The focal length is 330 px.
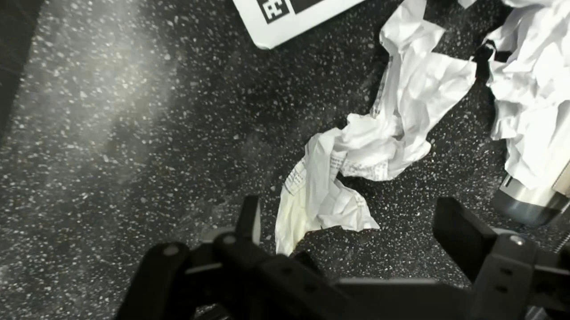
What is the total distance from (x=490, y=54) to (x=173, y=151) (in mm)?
243

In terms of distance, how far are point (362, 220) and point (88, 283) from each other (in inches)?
8.81

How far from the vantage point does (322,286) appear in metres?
0.09

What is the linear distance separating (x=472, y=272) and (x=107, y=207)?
0.23 meters

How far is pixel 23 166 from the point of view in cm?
21.4

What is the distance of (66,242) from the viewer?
241 mm

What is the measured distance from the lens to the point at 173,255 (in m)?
0.10

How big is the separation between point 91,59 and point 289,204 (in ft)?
0.55

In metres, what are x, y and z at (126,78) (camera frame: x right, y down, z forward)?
(-0.100, -0.053, 0.204)

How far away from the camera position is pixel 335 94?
23.4 cm

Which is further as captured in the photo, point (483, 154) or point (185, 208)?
point (483, 154)

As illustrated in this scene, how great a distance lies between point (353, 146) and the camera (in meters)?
0.24

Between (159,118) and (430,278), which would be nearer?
(159,118)

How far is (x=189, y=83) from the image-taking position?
8.36 inches

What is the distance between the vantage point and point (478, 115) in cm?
26.4

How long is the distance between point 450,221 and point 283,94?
133mm

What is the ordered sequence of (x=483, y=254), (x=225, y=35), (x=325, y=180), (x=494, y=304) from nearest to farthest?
(x=494, y=304), (x=483, y=254), (x=225, y=35), (x=325, y=180)

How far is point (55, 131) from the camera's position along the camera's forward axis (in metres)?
0.21

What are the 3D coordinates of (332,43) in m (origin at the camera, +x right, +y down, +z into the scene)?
(0.031, -0.080, 0.219)

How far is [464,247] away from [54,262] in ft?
0.90

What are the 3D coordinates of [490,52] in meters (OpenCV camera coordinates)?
(0.152, -0.081, 0.243)

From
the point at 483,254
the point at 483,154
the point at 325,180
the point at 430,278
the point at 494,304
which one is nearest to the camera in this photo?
the point at 494,304

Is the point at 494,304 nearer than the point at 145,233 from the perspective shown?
Yes
